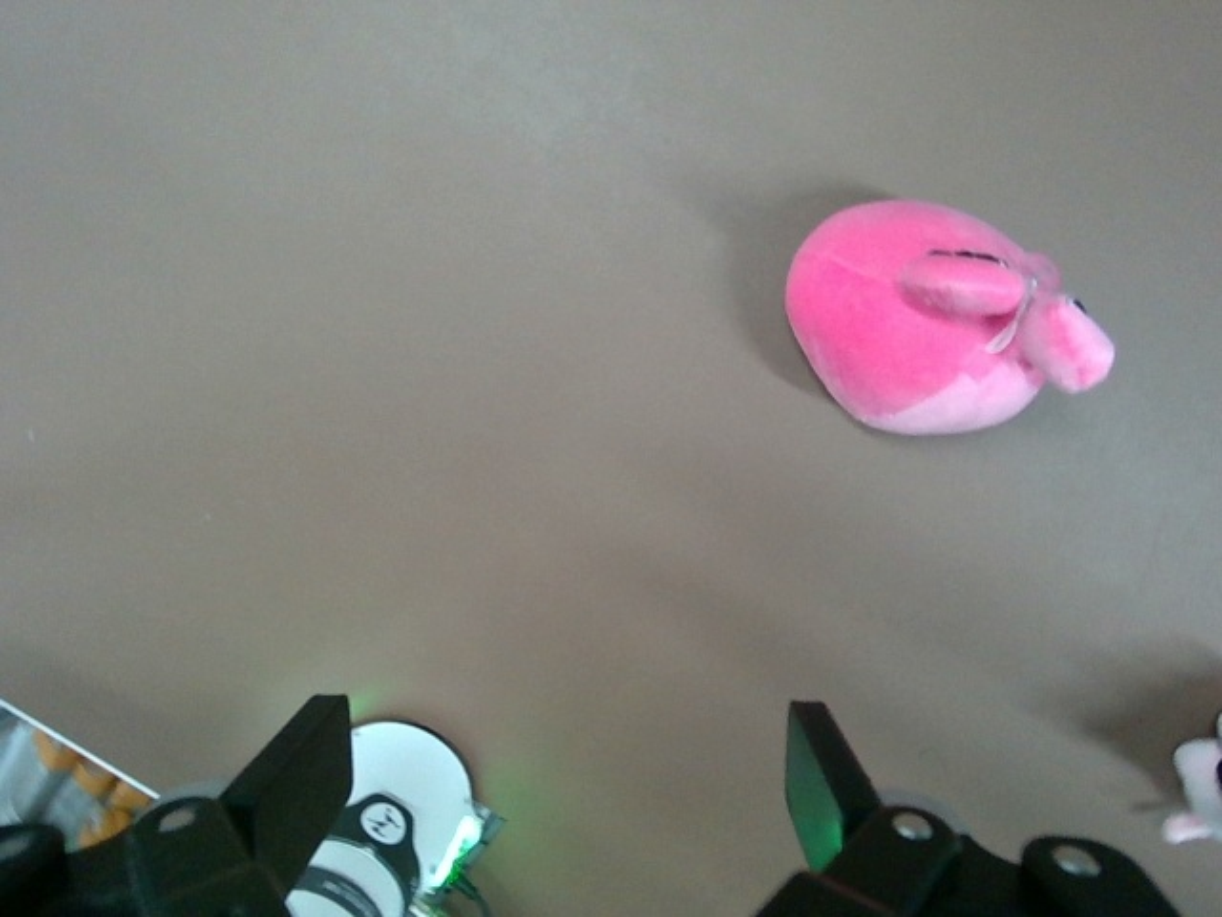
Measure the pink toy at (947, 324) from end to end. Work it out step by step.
Physical size ≈ 15.7 cm
Edges: (899, 201), (987, 425)
Apparent size = √((987 − 899)² + (425 − 201)²) = 241 px
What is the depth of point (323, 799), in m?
0.139
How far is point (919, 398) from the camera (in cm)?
46.7
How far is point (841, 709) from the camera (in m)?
0.654
